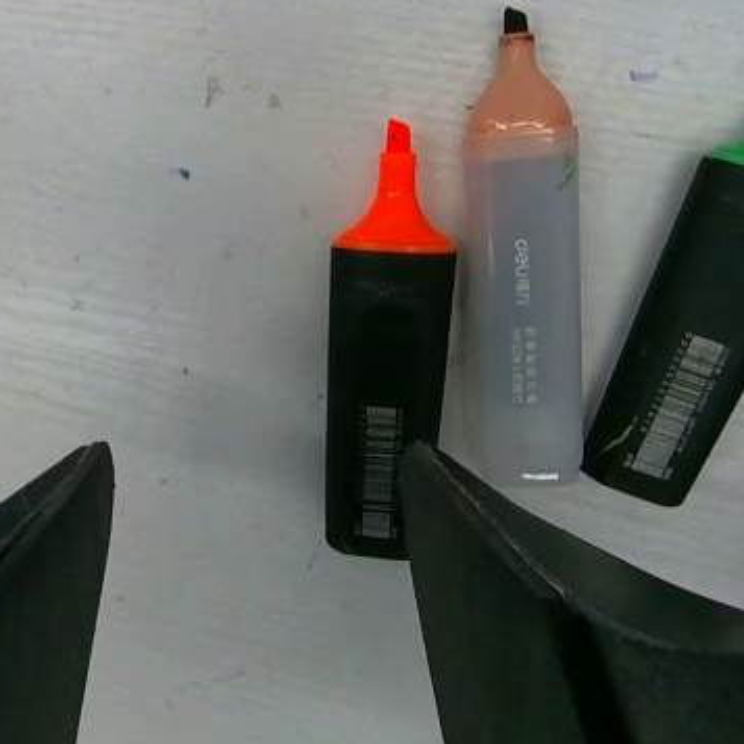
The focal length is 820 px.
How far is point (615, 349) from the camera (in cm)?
18.4
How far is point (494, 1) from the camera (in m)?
0.177
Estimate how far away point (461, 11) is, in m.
0.178
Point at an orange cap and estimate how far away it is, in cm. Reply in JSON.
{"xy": [397, 226], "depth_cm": 17.6}
